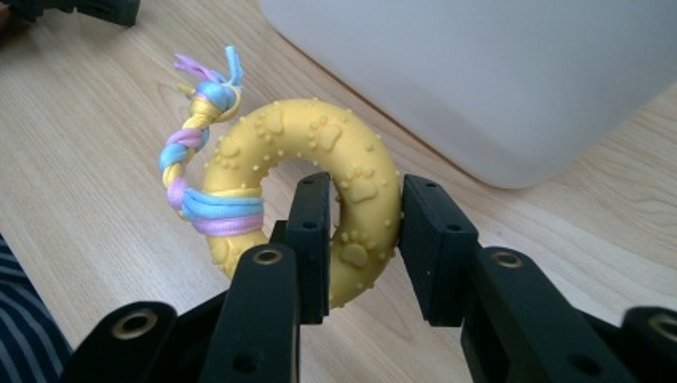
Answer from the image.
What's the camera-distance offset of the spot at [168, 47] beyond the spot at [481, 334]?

approximately 20.6 centimetres

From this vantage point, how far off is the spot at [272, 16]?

approximately 24.0 centimetres

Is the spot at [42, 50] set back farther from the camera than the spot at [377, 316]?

yes

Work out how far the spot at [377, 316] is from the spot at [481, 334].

approximately 12.5 centimetres

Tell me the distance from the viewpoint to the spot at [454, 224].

approximately 7.7 centimetres

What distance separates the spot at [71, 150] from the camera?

approximately 24.2 centimetres

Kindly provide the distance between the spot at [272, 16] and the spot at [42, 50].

approximately 20.1 centimetres

